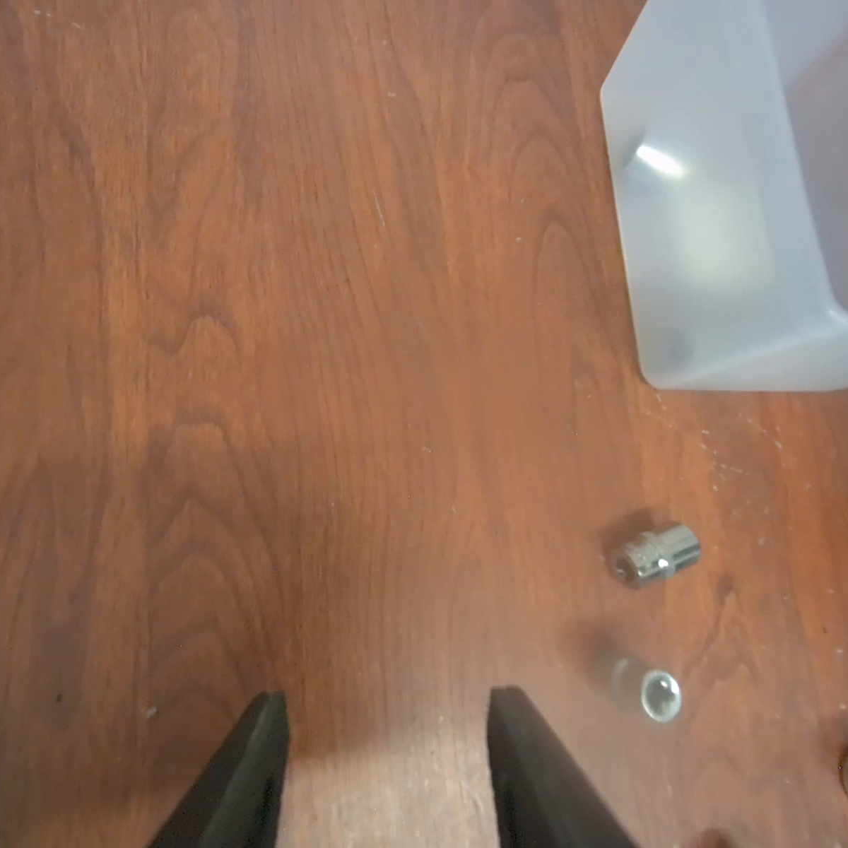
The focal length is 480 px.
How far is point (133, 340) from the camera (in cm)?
14.9
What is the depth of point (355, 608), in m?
0.147
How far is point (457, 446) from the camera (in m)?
0.165
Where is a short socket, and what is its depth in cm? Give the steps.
Pixel: (658, 555)
Endpoints: (616, 574), (695, 535)
Size in the image = √((695 − 616)² + (574 − 535)²) = 88 px
Physical size ≈ 3.0 cm
Distance from the camera = focal length × physical size ÷ size in the image = 480 × 3.0 ÷ 88 = 16.4 cm
